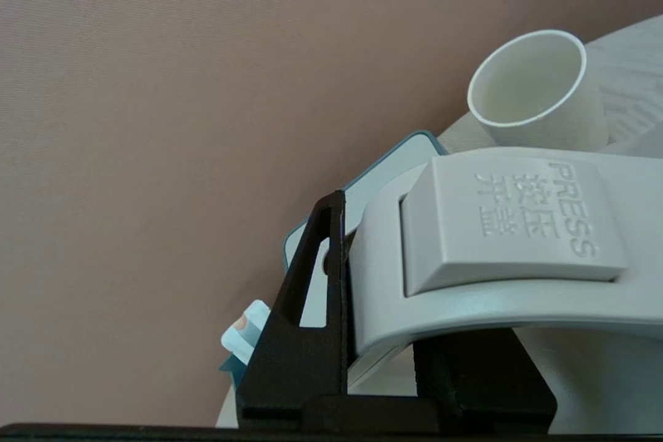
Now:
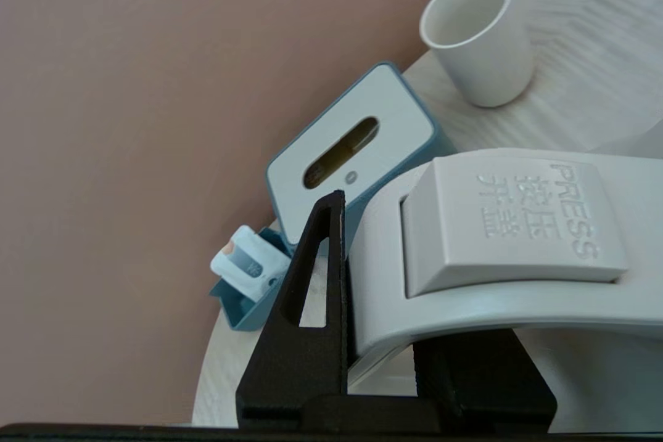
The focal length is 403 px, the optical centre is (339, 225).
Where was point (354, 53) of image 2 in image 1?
[389, 112]
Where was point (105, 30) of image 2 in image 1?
[104, 102]
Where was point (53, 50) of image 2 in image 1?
[47, 125]
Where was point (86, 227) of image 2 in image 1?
[88, 298]
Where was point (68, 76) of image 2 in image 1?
[64, 150]
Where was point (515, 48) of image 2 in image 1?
[586, 124]
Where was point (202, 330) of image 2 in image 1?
[215, 394]
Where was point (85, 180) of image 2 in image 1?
[86, 252]
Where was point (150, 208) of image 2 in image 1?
[157, 277]
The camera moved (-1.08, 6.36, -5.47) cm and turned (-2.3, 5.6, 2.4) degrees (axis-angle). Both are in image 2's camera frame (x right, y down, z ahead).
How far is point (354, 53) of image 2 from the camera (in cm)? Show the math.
Match in image 1: (389, 112)
Lens distortion: small
With the camera's turn undone = (389, 112) rotated by (2.3, -5.6, -2.4) degrees = (345, 94)
Disparity in y = 94 − 53 = 41 px
Pixels from centre = 94 − 225 = -131 px
Depth = (focal length × move down − pixels from centre × move ahead) / disparity = (403 × 6.36 − (-131) × (-5.47)) / 41 = (2563.08 − 716.57) / 41 = 1846.51 / 41 = 45.0 cm
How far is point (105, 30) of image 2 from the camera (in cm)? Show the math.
Match in image 1: (104, 102)
Lens distortion: small
With the camera's turn undone = (104, 102) rotated by (2.3, -5.6, -2.4) degrees = (38, 87)
Disparity in x = 38 − 105 = -67 px
Pixels from centre = 38 − 339 = -301 px
Depth = (focal length × move right − pixels from centre × move ahead) / disparity = (403 × (-1.08) − (-301) × (-5.47)) / (-67) = (-435.24 − 1646.47) / (-67) = -2081.71 / (-67) = 31.1 cm
